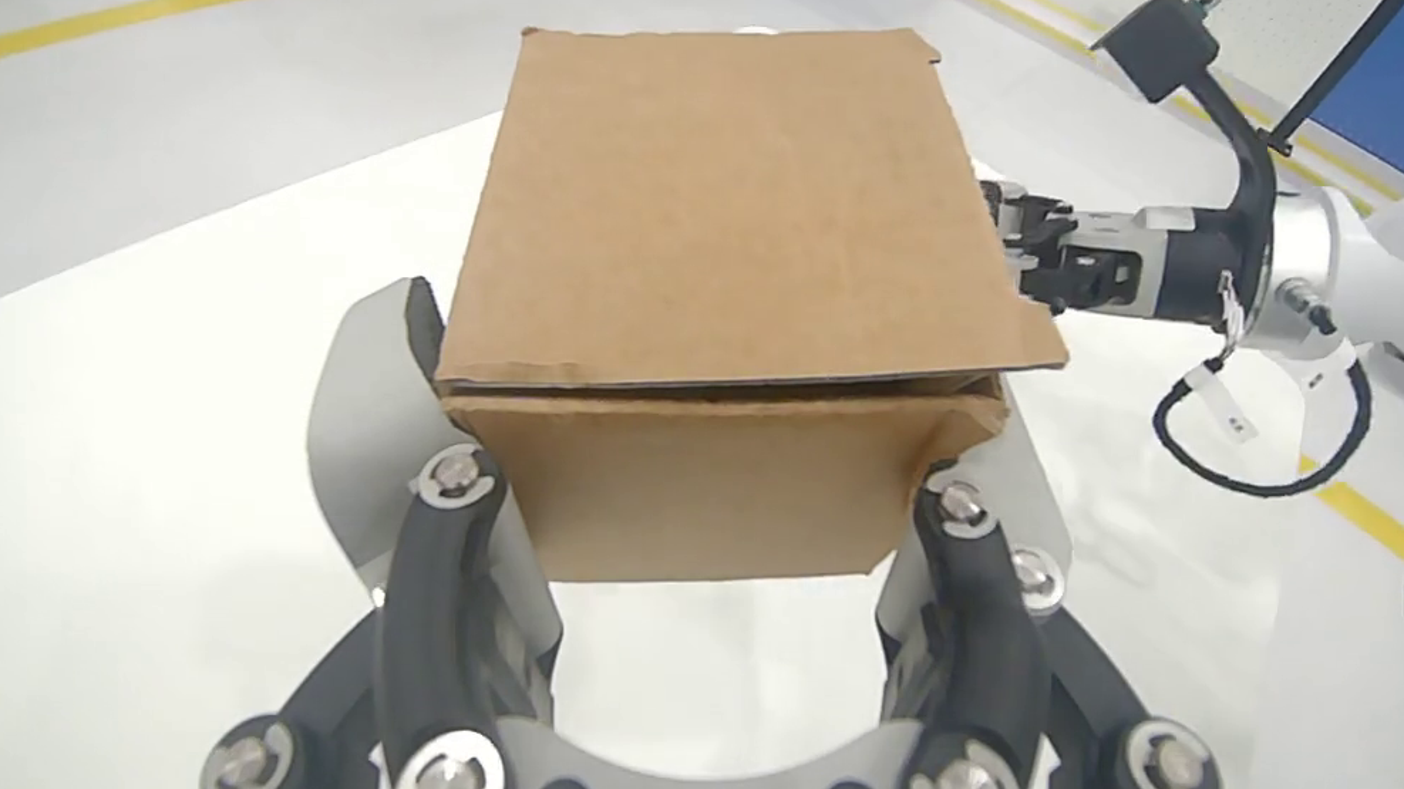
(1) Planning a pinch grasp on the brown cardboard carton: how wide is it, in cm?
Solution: I'd put it at 8.4 cm.
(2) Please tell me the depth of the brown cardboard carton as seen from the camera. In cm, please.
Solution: 10.3 cm from the camera.
